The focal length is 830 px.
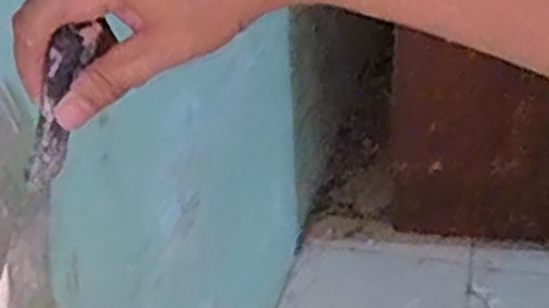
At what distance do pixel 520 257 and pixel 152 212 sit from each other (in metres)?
0.65

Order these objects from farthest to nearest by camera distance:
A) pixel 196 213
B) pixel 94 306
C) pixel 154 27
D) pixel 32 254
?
pixel 196 213 > pixel 94 306 > pixel 32 254 > pixel 154 27

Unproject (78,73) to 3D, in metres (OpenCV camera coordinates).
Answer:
(-0.093, -0.038, 0.408)

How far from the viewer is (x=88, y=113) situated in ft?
1.35

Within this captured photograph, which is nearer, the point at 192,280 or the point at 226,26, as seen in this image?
the point at 226,26

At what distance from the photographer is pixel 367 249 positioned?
3.941ft

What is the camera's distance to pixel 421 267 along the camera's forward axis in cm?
116.5

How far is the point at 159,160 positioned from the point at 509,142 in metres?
0.63

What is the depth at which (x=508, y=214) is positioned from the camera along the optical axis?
1224mm

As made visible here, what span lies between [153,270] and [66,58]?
0.35 metres

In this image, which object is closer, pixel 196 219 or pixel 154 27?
pixel 154 27

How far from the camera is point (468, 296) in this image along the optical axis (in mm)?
1123

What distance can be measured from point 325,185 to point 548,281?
0.39m

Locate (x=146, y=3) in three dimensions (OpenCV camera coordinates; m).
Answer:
(-0.059, -0.070, 0.391)

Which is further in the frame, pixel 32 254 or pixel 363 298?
pixel 363 298

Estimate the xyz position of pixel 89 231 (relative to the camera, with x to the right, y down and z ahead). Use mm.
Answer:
(-130, 55, 601)

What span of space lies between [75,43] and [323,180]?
0.94 meters

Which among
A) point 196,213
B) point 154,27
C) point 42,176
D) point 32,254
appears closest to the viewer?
point 154,27

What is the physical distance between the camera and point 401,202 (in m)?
1.29

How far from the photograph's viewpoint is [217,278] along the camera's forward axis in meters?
0.87

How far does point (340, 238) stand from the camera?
1230mm

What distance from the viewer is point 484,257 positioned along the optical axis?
1.17 m

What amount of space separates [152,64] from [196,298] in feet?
1.55
